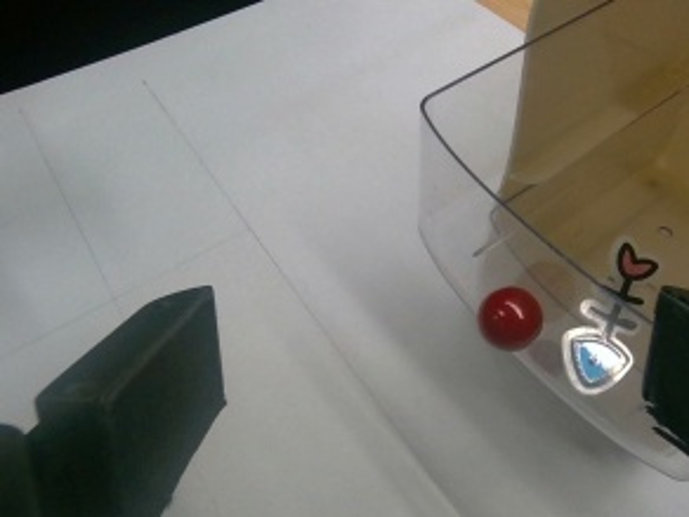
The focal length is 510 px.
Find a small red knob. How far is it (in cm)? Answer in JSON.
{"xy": [510, 317], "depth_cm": 13.2}
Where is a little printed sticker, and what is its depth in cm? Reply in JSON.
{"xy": [600, 343], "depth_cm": 16.1}
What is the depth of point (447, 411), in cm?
26.2
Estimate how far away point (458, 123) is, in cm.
16.9
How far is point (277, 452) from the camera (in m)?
0.254
